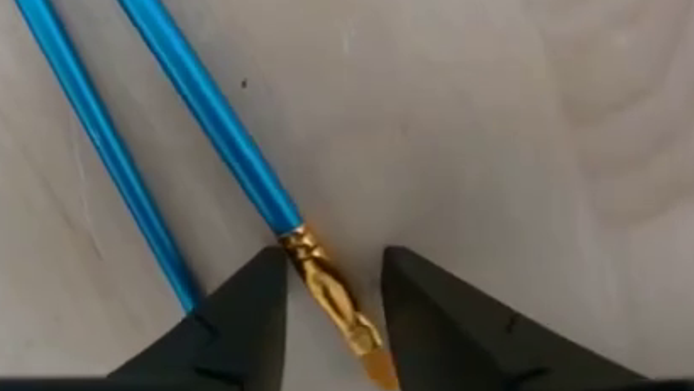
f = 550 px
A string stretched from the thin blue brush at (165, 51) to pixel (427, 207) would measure 5.5 centimetres.
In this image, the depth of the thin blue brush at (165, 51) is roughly 8.8 centimetres.
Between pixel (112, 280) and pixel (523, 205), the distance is 8.1 centimetres.
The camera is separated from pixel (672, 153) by 10.6 centimetres.
